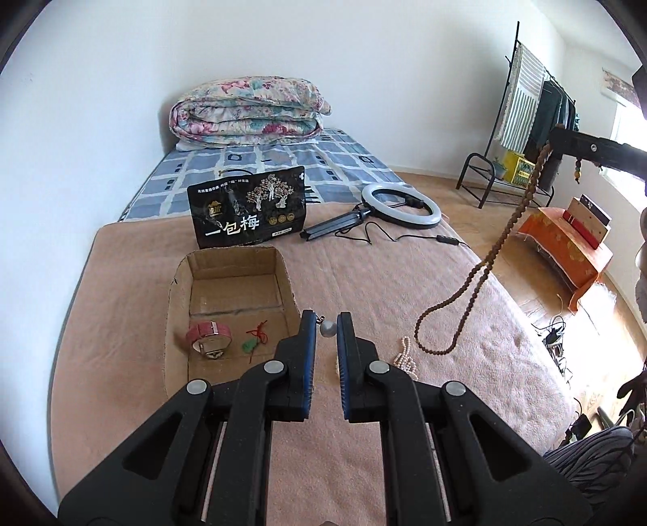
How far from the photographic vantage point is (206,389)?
64mm

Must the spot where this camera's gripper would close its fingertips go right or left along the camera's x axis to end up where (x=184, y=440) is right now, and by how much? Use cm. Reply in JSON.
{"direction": "left", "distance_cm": 3.6}

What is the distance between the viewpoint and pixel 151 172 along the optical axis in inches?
30.59

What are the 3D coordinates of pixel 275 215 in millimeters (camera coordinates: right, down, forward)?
(-99, -82, 496)

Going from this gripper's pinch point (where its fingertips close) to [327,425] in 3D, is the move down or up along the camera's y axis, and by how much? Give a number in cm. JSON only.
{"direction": "down", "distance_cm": 18.0}

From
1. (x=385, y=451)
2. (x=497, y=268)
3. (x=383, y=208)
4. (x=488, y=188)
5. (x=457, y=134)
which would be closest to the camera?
(x=385, y=451)

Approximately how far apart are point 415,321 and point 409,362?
0.289ft

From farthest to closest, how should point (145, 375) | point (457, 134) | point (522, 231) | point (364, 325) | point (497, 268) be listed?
point (457, 134), point (522, 231), point (497, 268), point (364, 325), point (145, 375)

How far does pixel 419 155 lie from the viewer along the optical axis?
1880 mm

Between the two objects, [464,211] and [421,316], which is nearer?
[421,316]

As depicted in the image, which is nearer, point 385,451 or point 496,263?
point 385,451

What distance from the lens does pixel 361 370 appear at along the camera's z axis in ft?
0.259

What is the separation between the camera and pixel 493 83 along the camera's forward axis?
4.878 ft

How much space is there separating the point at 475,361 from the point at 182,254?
1.940ft

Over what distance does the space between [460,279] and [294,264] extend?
37.1 cm

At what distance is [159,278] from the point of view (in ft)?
1.287

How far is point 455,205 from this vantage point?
5.364 feet

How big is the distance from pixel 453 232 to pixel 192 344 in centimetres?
71.4

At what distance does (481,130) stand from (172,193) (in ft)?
8.109

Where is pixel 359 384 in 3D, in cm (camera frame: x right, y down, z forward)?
(1.1, 4.3, 7.4)

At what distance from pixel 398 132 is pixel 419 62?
0.618m

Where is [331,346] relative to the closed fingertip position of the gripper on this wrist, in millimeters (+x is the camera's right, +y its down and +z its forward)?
(11, 101, 223)

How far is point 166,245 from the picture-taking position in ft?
1.504

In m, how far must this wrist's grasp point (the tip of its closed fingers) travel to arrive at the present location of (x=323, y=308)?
0.282

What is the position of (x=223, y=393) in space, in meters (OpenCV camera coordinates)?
(-0.034, 0.046, 0.068)

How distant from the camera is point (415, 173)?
6.555 feet
